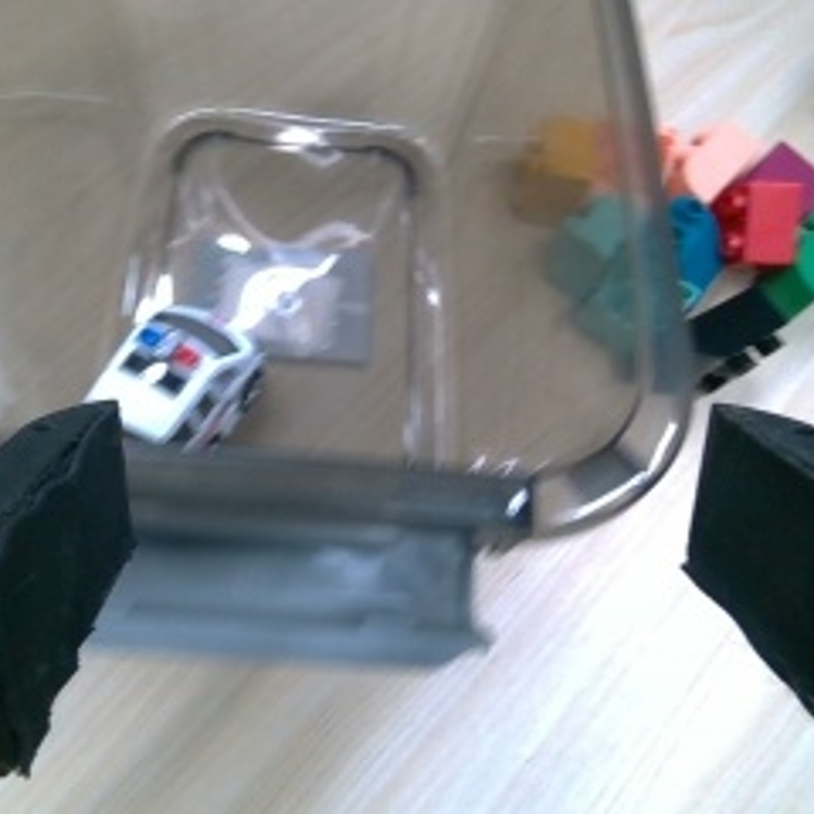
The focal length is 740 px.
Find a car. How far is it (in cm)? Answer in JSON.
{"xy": [184, 378], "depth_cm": 22.7}
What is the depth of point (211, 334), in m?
0.242
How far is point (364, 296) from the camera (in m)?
0.294
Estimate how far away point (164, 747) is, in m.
0.224
